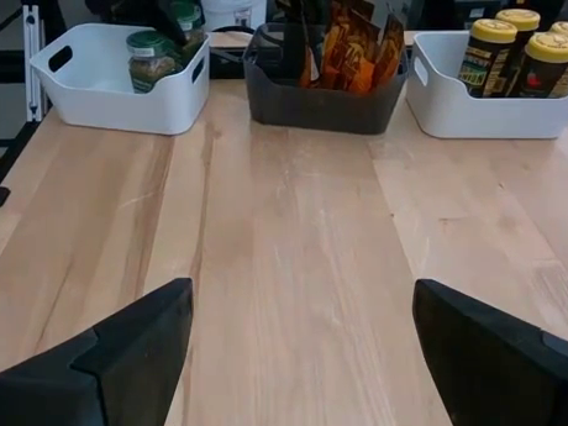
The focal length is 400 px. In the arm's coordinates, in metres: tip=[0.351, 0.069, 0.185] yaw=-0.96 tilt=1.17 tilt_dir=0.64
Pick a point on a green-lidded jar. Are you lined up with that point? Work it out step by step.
Green-lidded jar: pixel (151, 61)
Going straight down, the gripper lands: below the picture
Gap right in the picture ≈ -0.152 m
Gap up in the picture ≈ 0.403 m
Picture right, in the arm's axes = (cos(yaw), sin(yaw)) = (cos(-0.96), sin(-0.96)) = (0.574, -0.819)
Picture up, in the arm's axes = (-sin(yaw), cos(yaw)) = (0.819, 0.574)
Move = gap right × picture right + gap up × picture up = -0.152 × (0.574, -0.819) + 0.403 × (0.819, 0.574) = (0.243, 0.356) m
New position = tip + move = (0.351, 0.069) + (0.243, 0.356) = (0.594, 0.425) m
Length of the move = √(0.243² + 0.356²) = 0.431 m
Lined up (within 0.02 m)? 0.431 ≥ 0.02, so no
